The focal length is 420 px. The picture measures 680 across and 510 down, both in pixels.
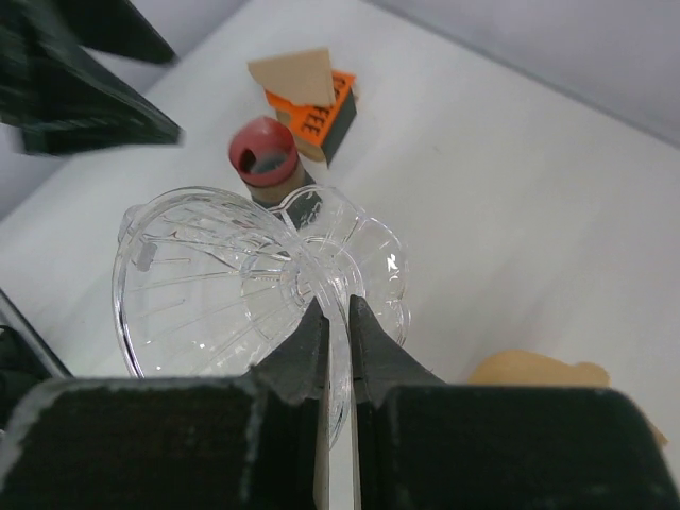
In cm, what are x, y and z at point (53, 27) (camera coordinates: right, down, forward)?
(-13.2, -10.4, 18.7)

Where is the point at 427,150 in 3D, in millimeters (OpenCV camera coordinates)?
(113, -146, 566)

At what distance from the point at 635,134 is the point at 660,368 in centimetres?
30.1

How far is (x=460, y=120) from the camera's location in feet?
1.895

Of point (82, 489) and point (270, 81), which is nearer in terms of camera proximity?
point (82, 489)

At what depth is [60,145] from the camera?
0.231 m

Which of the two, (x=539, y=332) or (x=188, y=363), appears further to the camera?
(x=539, y=332)

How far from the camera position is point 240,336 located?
0.198m

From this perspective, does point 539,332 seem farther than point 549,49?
No

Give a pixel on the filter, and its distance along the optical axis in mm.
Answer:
[295, 72], 568 mm

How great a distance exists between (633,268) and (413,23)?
0.483m

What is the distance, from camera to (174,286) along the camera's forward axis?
0.633ft

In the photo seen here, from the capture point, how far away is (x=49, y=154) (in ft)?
0.761

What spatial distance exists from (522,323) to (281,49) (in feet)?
1.806

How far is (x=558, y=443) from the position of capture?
31 mm

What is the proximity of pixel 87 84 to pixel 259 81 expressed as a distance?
15.36 inches

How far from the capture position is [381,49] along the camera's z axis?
646 mm

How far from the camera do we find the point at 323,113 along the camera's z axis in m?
0.539

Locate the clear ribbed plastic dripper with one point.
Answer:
[224, 288]
